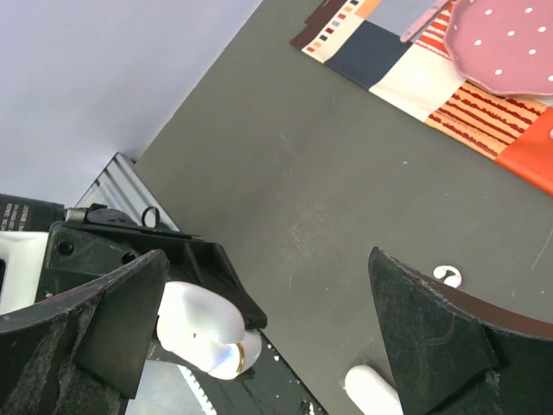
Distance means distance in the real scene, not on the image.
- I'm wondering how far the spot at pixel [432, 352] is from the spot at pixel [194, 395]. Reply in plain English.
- The straight-line distance between the spot at pixel [194, 395] and the spot at pixel [432, 352] is 45.3 centimeters.
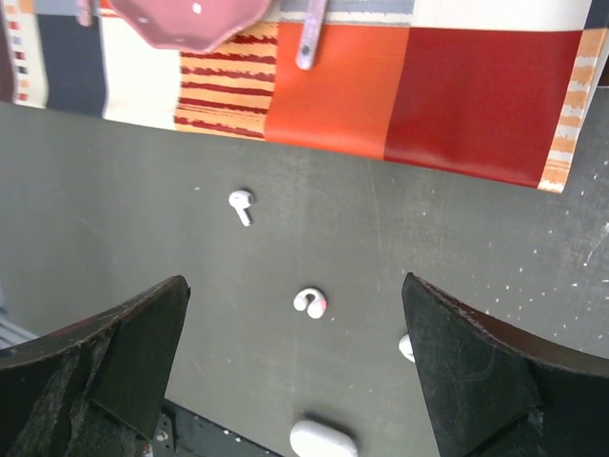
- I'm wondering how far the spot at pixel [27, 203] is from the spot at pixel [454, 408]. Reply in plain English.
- The straight-line distance between the spot at pixel [454, 408] and the spot at pixel [27, 203] is 55.3 centimeters.
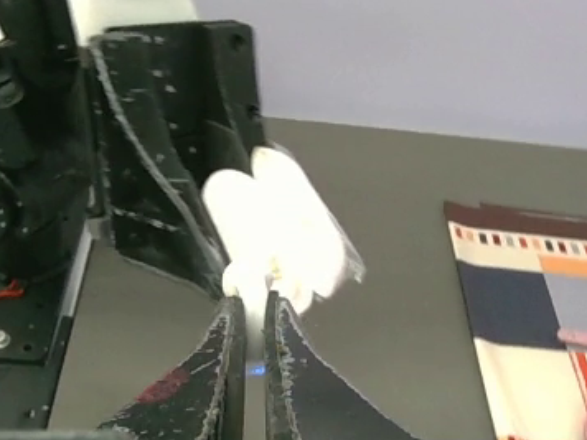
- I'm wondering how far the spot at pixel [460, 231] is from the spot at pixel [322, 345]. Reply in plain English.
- The straight-line distance between the spot at pixel [322, 345] and the spot at pixel [460, 231] is 21.3 centimeters.
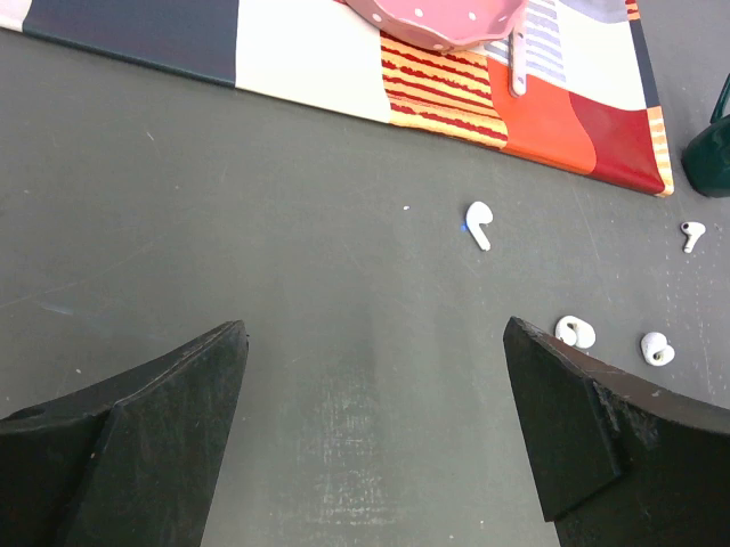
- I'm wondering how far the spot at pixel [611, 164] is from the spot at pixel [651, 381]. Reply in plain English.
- The straight-line distance between the spot at pixel [651, 381] and the spot at pixel [611, 164] is 17.5 centimeters.
